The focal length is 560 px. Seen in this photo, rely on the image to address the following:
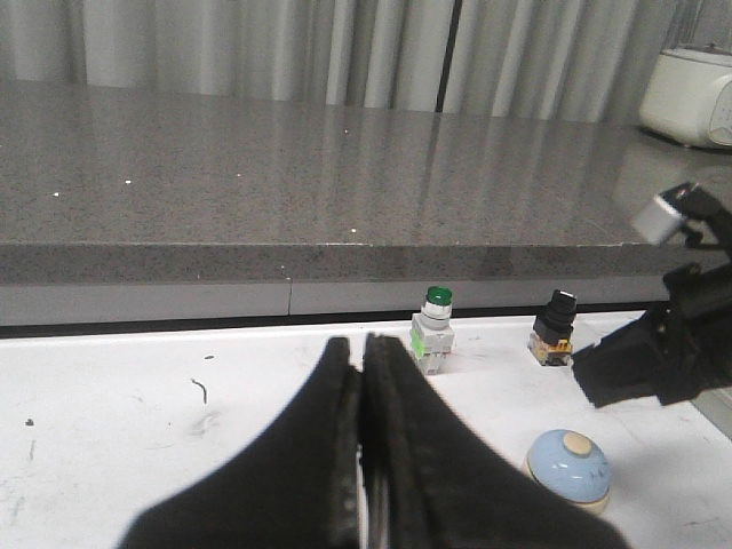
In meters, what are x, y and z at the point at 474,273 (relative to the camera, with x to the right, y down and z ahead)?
(0.115, 0.027, 0.601)

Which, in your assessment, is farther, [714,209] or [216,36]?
[216,36]

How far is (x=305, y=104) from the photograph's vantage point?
1.088 meters

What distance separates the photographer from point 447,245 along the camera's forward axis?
1.883 ft

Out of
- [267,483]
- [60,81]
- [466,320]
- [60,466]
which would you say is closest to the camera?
[267,483]

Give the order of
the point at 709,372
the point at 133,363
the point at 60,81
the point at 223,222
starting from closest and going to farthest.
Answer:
the point at 709,372 < the point at 133,363 < the point at 223,222 < the point at 60,81

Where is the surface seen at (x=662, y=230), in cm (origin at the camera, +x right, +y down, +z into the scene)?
(17.0, -1.1, 32.5)

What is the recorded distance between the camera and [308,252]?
1.768 feet

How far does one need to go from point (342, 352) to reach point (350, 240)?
1.448ft

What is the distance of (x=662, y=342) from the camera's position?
0.337m

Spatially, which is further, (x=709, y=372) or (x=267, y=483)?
(x=709, y=372)

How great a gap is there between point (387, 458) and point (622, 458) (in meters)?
0.456

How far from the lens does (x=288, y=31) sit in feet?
3.427

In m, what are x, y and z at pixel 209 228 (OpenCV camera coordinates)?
(-0.152, -0.020, 0.542)

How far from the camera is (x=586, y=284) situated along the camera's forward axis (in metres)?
0.661

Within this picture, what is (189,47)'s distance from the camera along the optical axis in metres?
1.034

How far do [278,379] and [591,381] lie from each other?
0.854 ft

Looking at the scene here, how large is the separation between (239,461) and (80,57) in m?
1.117

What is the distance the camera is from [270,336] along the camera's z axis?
1.822 ft

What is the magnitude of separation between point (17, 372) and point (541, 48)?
3.688ft

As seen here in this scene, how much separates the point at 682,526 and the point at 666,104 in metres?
0.976

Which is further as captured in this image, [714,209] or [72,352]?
[72,352]

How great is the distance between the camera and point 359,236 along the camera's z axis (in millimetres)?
565
